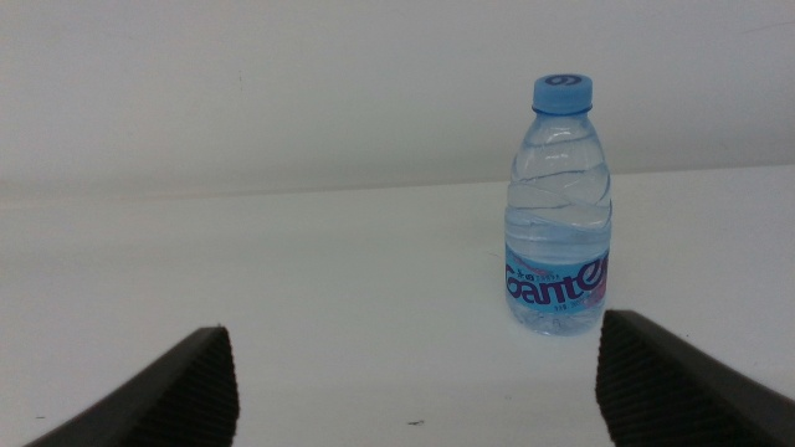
Question: How much further along its pointing direction must the tool tip go to reach the level of the blue cap? Roughly is fine.
Answer: 21 centimeters.

Question: fingers to the bottle how far
Roughly is fine.
Answer: 23 centimeters.

Question: lateral/vertical alignment correction for the blue cap
Roughly is fine.
Answer: Right by 8 centimeters, up by 4 centimeters.

